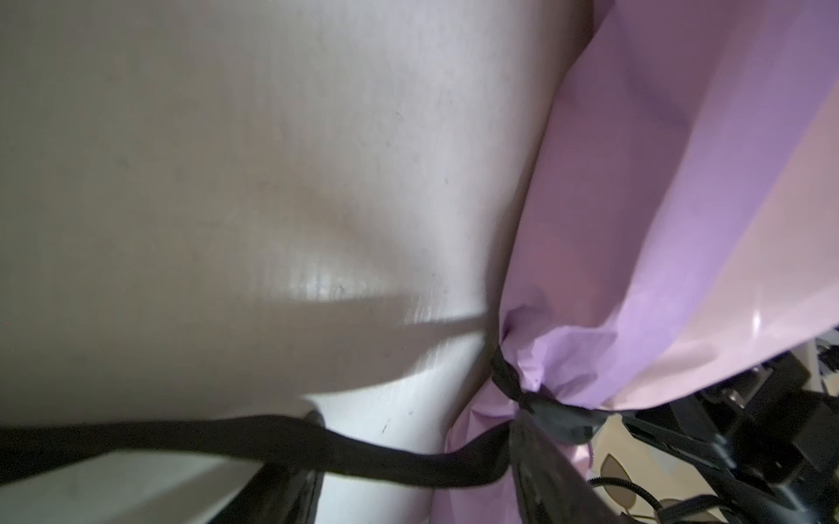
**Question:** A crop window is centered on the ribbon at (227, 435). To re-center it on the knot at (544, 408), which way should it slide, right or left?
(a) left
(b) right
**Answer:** (b) right

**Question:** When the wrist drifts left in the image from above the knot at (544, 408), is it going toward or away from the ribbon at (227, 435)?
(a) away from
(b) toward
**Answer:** (b) toward

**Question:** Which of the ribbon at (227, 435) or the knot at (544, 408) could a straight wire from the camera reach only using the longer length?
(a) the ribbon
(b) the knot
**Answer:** (b) the knot

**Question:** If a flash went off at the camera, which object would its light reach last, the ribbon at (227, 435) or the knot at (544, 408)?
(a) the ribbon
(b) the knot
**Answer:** (b) the knot

